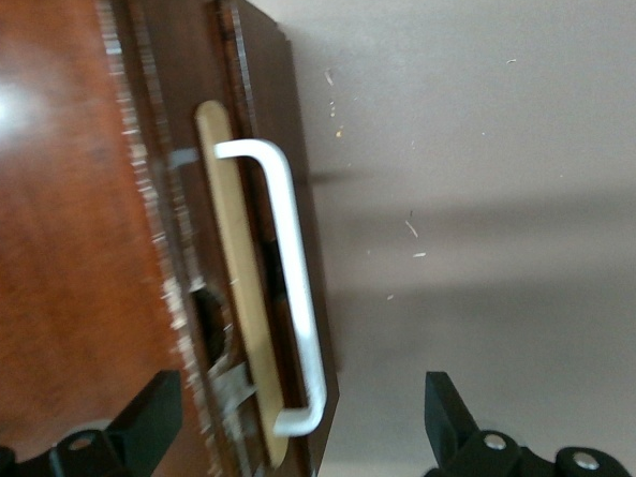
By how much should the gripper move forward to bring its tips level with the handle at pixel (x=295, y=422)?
About 5.2 centimetres
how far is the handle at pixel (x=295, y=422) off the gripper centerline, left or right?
0.8 centimetres left
